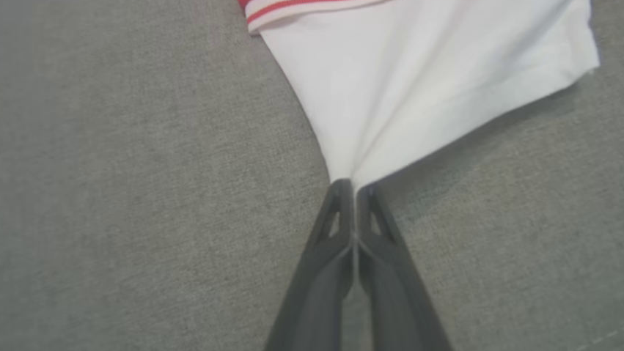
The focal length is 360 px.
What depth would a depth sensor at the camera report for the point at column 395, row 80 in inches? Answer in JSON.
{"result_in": 5.5}

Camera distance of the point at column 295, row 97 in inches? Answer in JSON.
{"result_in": 6.0}

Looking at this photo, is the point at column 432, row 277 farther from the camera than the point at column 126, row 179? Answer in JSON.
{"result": false}

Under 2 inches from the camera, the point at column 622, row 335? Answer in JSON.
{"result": false}

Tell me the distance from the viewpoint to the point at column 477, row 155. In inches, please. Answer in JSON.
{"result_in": 5.1}

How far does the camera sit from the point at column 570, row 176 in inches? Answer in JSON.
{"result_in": 4.8}

